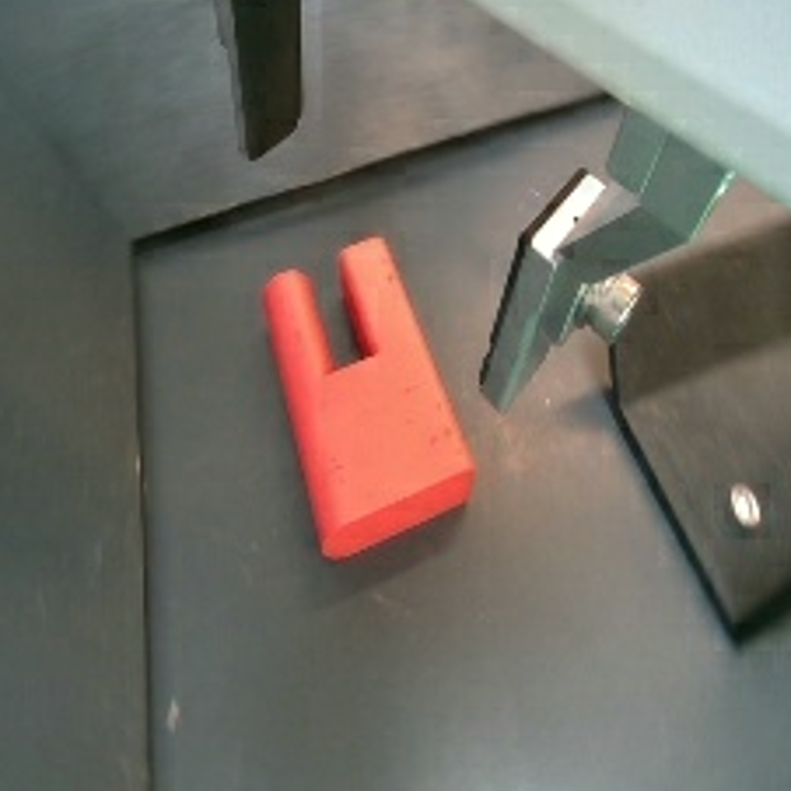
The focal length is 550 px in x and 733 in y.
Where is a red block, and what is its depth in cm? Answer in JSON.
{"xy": [383, 449], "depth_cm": 21.3}
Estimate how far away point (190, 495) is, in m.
0.236
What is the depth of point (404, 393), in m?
0.224
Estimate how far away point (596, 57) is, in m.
0.065
